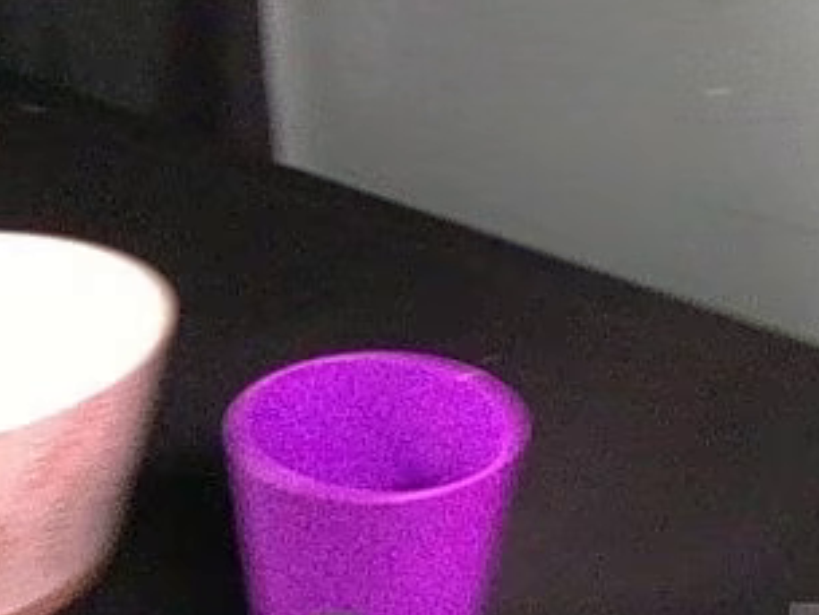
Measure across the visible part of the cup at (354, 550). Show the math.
Actual span ≈ 5.9 cm
Edges: (235, 521), (490, 583)
Apparent span = sqrt((490 - 235)^2 + (583 - 521)^2) = 262 px
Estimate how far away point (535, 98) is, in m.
0.91
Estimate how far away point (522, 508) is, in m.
0.36
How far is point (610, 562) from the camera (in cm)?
33.8
